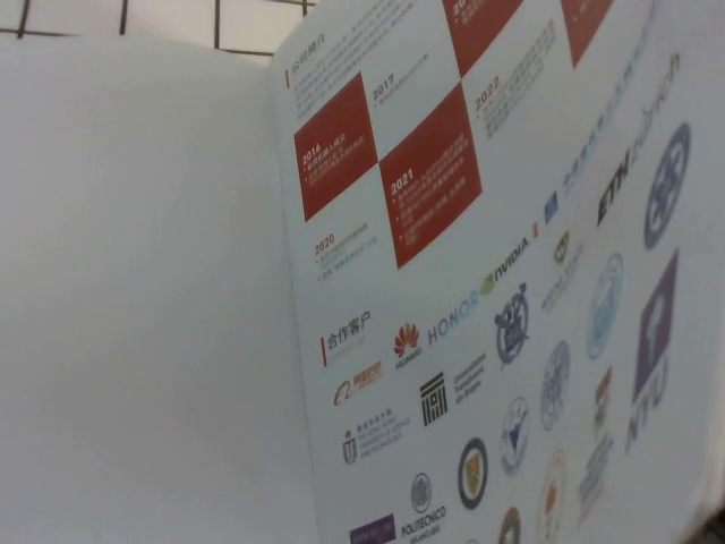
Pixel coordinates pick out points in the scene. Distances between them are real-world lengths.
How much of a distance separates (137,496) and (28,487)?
0.118ft

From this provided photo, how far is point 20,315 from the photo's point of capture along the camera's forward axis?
0.27 m

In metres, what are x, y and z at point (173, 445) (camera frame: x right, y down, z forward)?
(-0.068, 0.061, 0.254)

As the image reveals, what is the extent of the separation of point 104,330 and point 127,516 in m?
0.08

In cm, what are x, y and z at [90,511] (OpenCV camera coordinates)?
(-9.1, 7.9, 23.6)

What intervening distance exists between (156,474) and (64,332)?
7.1 centimetres

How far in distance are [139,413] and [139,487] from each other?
28 millimetres

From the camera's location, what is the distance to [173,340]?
27.7cm

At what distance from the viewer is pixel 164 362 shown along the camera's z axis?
0.890 ft

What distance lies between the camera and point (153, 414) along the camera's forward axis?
0.26 meters

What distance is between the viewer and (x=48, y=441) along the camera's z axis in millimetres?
246

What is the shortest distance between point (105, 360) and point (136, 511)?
0.06 metres

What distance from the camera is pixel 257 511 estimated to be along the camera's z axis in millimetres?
247

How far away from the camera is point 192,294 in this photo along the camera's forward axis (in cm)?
28.8

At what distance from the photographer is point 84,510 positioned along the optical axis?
0.772 feet

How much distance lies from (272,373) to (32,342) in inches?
3.67

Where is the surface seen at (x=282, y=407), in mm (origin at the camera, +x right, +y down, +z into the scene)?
(-30, 50, 269)

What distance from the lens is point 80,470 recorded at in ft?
0.80
